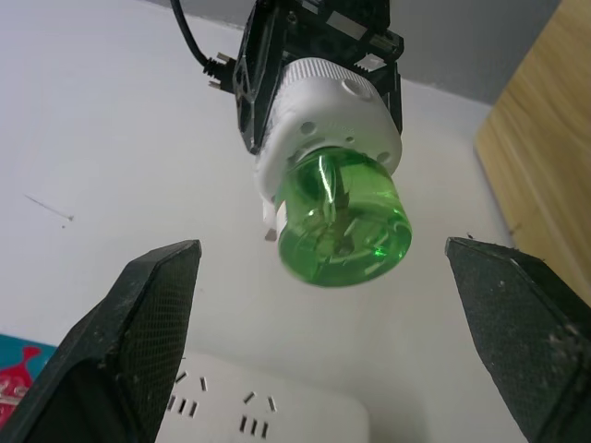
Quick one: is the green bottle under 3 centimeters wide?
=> no
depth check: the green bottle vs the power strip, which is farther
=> the power strip
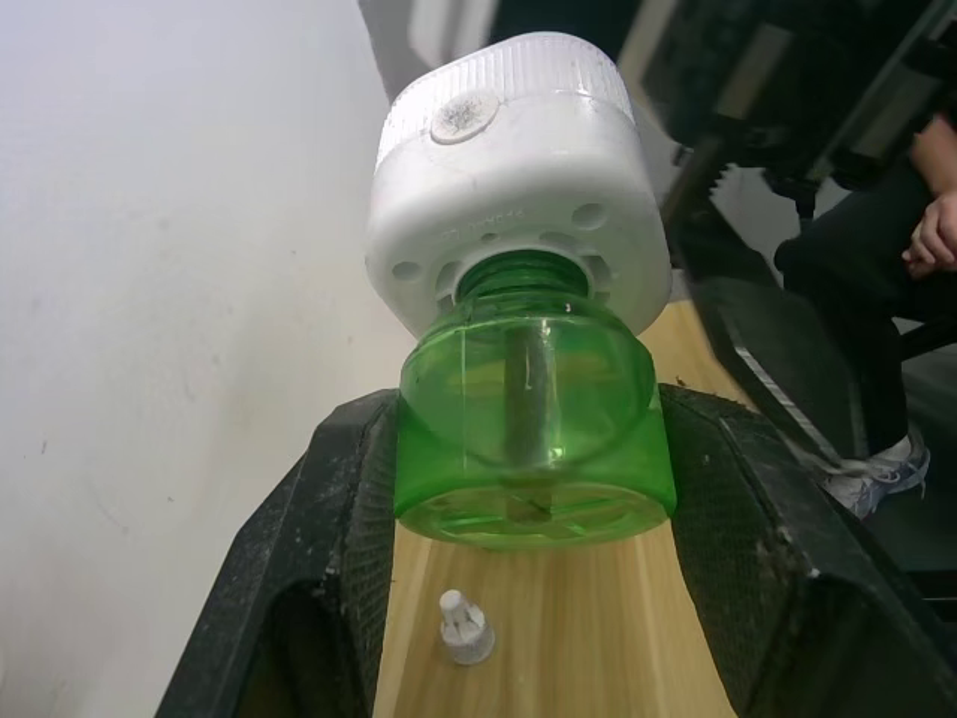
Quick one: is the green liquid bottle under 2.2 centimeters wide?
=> no
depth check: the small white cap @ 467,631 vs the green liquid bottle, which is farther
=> the small white cap
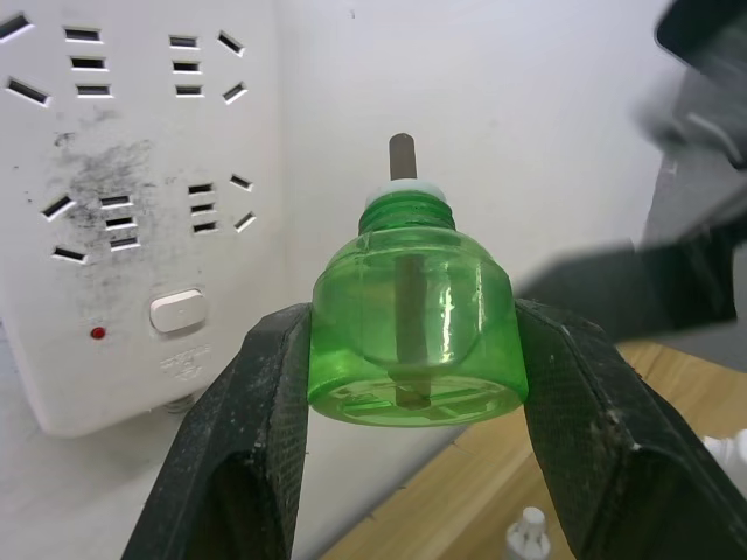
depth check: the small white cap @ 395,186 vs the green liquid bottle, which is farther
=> the small white cap
